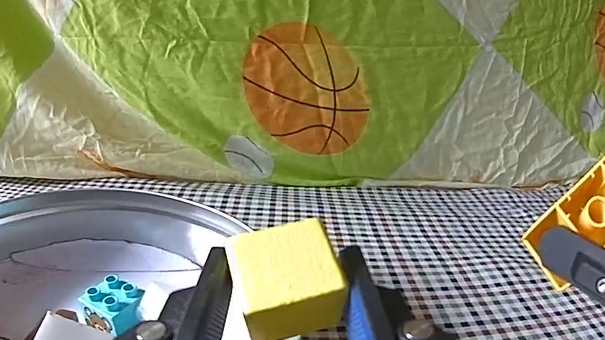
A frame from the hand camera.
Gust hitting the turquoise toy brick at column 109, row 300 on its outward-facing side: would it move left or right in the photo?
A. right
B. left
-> A
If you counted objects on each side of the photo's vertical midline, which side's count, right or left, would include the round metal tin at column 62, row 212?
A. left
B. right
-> A
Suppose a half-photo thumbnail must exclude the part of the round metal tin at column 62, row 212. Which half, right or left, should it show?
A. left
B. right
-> B
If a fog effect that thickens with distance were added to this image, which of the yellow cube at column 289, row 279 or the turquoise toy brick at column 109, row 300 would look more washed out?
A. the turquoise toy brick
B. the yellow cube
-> A
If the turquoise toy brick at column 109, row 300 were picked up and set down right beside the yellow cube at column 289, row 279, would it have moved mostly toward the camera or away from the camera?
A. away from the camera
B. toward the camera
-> B
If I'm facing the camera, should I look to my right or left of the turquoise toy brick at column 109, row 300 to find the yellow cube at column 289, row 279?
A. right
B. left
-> B
